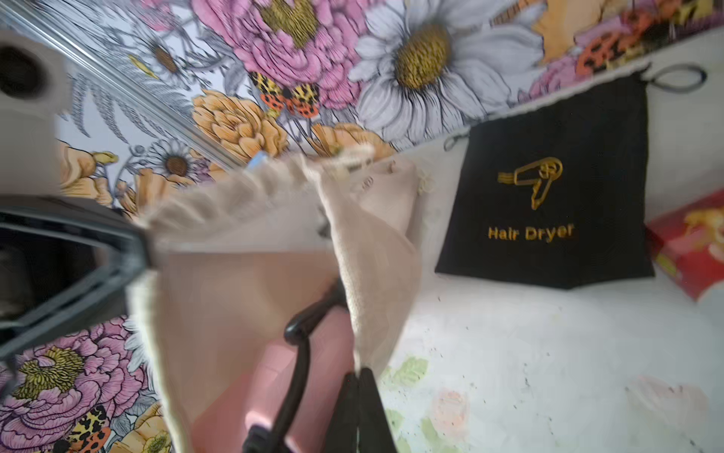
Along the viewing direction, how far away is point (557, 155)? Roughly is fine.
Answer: ~318 mm
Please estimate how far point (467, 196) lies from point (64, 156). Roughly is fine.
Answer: ~825 mm
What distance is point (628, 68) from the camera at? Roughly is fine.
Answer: ~326 mm
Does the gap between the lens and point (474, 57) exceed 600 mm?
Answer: no
